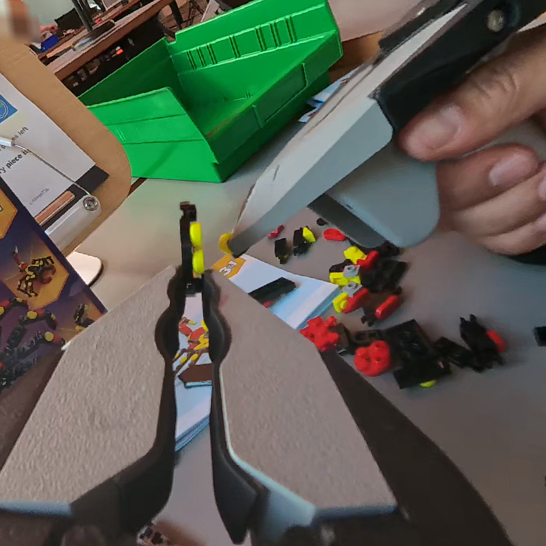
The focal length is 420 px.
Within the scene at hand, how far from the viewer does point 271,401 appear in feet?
0.269

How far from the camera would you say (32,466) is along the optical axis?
0.199 ft

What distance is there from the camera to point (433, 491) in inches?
2.73

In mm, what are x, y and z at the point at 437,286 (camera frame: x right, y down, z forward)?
(80, 8, 236)

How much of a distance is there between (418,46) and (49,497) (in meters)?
0.158

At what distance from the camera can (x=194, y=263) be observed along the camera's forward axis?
126mm

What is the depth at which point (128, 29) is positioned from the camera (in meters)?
1.797

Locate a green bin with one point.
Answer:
(226,102)

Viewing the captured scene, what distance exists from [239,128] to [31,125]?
0.599ft

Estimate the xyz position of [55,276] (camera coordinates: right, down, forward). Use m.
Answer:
(-0.135, 0.002, 0.238)

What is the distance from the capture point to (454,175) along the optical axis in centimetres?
18.2

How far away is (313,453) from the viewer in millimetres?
72

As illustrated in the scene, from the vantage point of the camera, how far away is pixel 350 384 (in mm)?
89

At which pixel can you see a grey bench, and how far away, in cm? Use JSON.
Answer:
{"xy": [507, 433], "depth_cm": 17.0}
